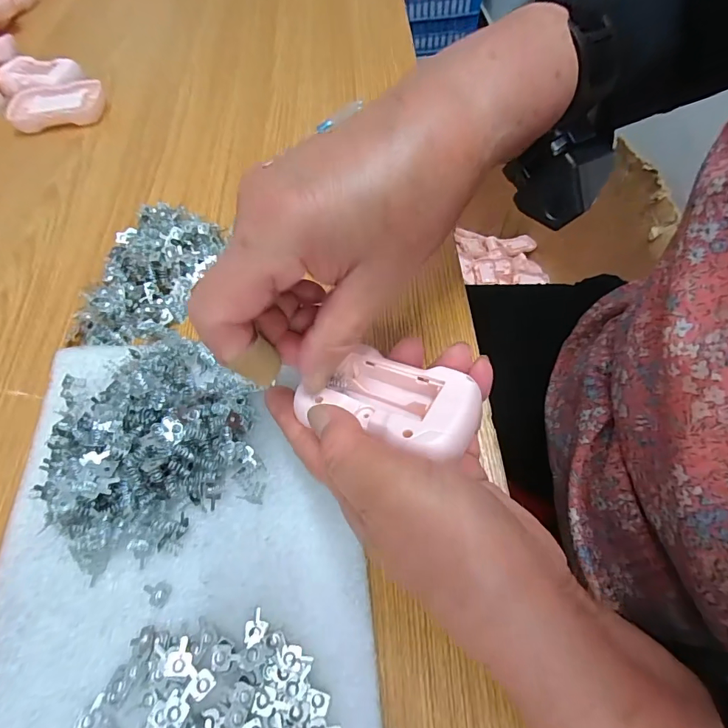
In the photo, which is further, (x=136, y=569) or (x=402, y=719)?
(x=136, y=569)

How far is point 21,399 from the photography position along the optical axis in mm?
267

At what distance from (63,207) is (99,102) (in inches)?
5.74

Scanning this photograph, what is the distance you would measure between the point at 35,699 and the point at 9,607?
45 millimetres

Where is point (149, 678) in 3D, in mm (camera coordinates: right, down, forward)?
(-95, 139, 182)

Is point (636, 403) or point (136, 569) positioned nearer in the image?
point (136, 569)

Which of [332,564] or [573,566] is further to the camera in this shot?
[573,566]

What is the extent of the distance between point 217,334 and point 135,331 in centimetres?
16.1

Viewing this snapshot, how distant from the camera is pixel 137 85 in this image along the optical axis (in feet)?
1.504

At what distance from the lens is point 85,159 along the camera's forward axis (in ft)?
1.282

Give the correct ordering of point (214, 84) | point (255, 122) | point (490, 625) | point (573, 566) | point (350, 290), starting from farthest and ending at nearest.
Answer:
point (214, 84) > point (255, 122) > point (573, 566) > point (350, 290) > point (490, 625)

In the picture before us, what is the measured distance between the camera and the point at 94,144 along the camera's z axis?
15.82 inches

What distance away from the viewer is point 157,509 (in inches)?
8.35

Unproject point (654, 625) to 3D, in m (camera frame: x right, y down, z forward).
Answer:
(0.172, 0.156, 0.250)

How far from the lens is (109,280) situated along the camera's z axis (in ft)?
0.991

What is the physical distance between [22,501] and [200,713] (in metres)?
0.150

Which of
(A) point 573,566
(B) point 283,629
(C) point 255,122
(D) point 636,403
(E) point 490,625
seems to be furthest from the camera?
(C) point 255,122

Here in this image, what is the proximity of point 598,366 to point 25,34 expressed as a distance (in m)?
0.781

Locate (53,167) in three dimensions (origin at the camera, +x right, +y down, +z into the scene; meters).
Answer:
(-0.285, -0.180, 0.385)

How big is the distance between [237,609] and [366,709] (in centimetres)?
7.1

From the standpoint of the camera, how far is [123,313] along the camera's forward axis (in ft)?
0.936

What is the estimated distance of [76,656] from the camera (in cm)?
19.1

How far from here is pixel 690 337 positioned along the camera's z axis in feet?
0.681
